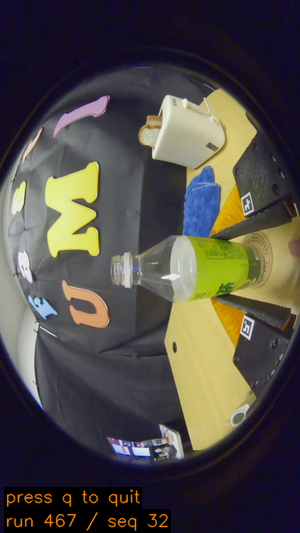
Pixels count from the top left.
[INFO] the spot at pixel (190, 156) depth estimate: 26 cm
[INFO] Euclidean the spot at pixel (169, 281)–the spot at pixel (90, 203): 45 cm
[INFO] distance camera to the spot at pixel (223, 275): 10 cm
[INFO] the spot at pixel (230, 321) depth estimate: 9 cm
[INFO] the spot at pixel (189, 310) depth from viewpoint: 43 cm
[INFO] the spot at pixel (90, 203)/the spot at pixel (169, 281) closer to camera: the spot at pixel (169, 281)
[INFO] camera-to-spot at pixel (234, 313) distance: 8 cm
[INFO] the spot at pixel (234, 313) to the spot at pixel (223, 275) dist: 3 cm
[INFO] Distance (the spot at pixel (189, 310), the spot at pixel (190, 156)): 48 cm
